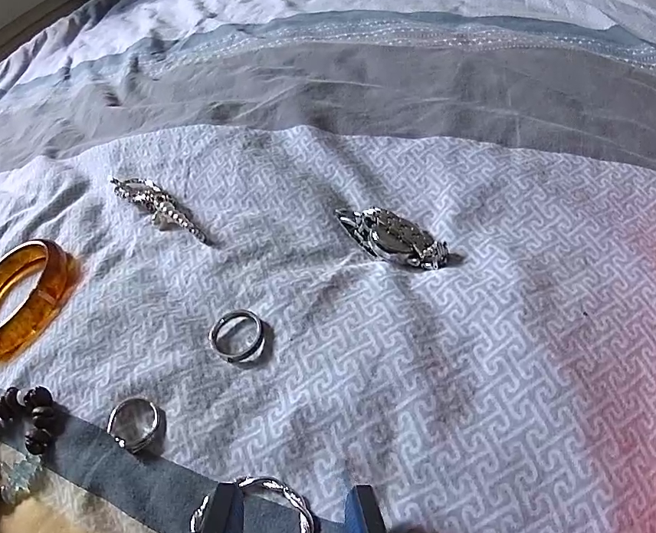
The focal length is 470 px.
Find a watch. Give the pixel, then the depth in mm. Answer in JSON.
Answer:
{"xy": [395, 235], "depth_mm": 190}

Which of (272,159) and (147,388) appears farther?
(272,159)

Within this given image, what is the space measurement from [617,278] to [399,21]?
323 millimetres

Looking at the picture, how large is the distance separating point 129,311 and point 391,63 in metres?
0.239

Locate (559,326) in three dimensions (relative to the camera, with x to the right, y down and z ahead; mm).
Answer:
(77, 16, 144)

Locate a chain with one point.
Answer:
[160, 208]

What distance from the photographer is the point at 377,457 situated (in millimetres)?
130

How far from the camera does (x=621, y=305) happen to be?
0.144 meters

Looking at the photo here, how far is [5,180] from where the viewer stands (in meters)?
0.350

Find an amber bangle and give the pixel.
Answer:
(19, 300)

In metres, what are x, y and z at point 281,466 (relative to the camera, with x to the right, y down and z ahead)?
(-0.014, 0.060, 0.133)

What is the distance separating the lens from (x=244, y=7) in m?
0.534

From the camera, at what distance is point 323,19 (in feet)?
1.386

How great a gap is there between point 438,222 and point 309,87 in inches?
5.73

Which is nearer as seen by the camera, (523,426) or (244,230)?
(523,426)

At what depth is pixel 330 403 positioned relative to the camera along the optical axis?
14.5 centimetres

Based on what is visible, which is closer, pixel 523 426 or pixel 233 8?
pixel 523 426

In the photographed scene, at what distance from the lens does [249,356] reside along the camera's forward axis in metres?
0.164

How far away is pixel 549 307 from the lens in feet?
0.493

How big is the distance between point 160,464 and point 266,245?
10.0 centimetres

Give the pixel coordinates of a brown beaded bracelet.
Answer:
[14,445]
